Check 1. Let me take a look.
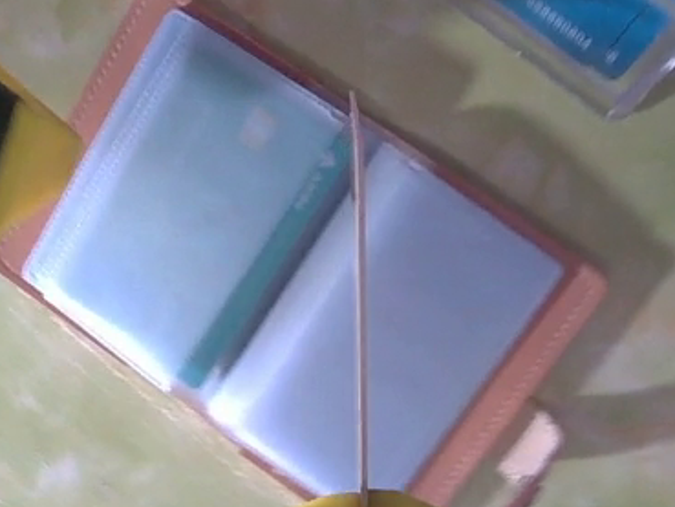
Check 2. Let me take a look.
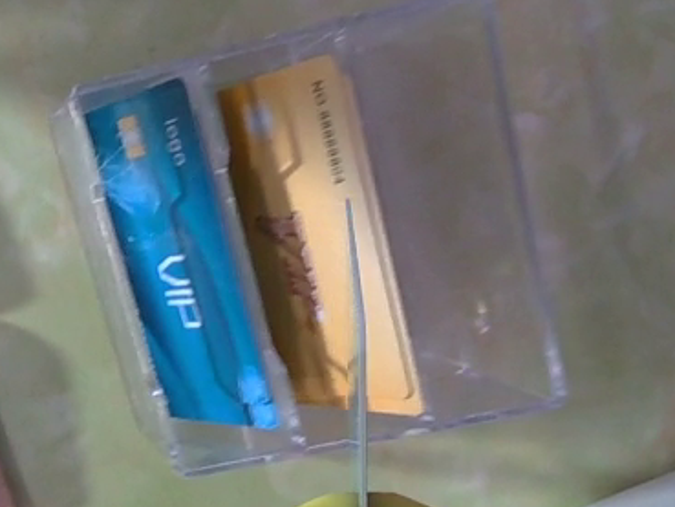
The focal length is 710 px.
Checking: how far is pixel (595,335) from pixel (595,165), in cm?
5.8 centimetres
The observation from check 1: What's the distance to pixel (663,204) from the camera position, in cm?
19.4 centimetres
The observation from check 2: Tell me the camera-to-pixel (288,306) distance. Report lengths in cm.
19.4 centimetres
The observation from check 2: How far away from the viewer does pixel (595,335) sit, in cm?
24.1 centimetres
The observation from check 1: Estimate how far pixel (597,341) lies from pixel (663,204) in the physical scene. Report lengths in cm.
4.2 centimetres
